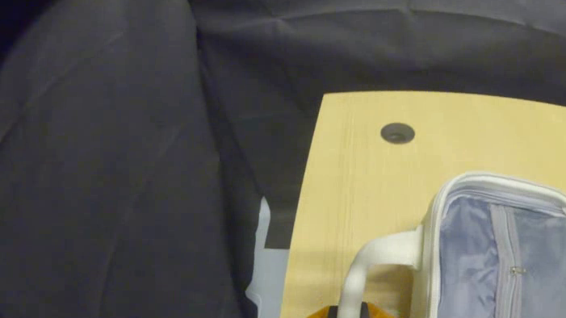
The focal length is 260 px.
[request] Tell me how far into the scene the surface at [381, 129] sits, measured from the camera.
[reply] 500 mm
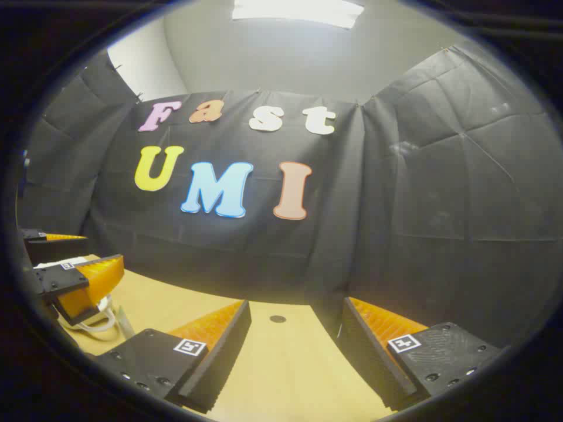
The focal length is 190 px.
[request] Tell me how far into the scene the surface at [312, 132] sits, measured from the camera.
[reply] 895 mm
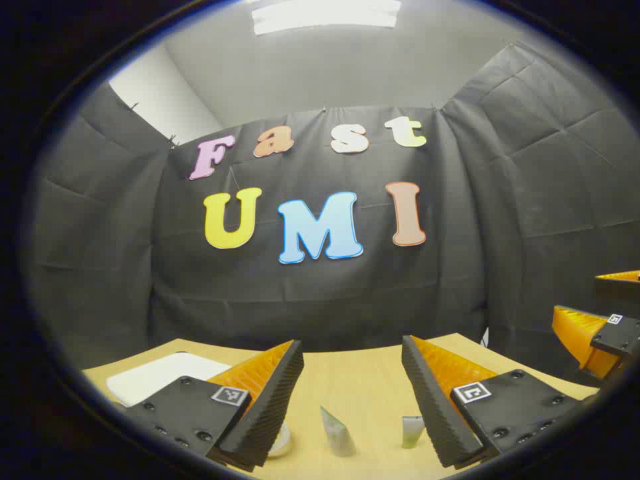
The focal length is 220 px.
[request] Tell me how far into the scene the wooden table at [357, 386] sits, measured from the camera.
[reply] 467 mm
